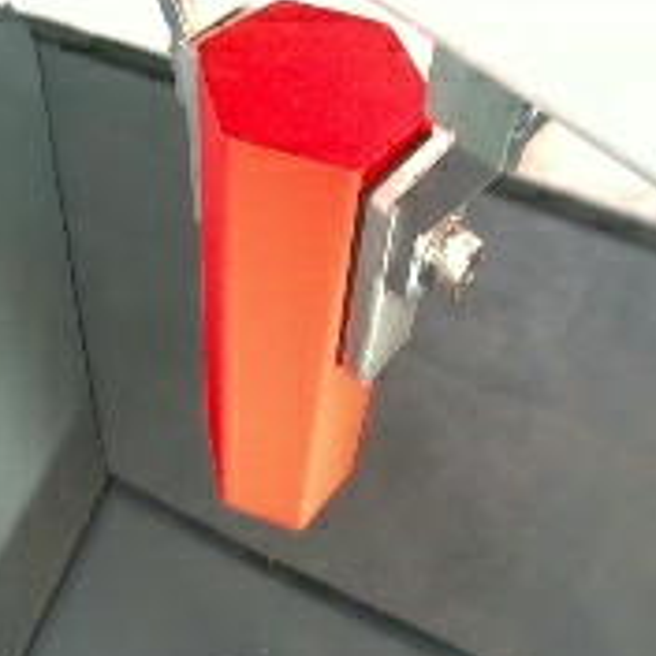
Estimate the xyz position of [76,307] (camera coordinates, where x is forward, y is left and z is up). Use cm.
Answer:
(37.6, 16.8, 1.1)

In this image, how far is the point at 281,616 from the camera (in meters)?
0.359

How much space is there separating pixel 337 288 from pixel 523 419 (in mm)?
255

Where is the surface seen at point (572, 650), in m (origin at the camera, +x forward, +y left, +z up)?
(0.348, -0.142, -0.141)

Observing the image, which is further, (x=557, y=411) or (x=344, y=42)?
(x=557, y=411)

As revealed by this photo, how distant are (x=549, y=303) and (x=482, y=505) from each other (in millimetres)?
95

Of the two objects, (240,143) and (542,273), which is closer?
(240,143)

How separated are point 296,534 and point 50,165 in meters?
0.241

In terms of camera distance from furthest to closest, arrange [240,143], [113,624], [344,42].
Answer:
1. [113,624]
2. [344,42]
3. [240,143]

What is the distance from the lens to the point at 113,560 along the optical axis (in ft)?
1.182

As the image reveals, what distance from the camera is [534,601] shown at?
1.147ft

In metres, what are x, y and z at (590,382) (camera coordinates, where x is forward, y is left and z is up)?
(0.345, -0.146, -0.023)

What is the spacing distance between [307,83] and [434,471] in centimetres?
26.4

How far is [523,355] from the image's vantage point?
350mm

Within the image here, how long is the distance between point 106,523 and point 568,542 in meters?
0.288

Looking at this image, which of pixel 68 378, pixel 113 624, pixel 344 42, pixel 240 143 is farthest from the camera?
pixel 68 378

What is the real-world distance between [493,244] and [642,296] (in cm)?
8.0

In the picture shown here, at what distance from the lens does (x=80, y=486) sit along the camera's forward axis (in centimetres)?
36.2

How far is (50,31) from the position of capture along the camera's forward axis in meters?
0.372

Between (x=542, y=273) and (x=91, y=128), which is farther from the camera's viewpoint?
(x=91, y=128)

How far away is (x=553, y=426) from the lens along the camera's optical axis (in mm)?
349

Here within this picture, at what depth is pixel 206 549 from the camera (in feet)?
1.227

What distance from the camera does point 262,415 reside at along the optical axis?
0.148 m
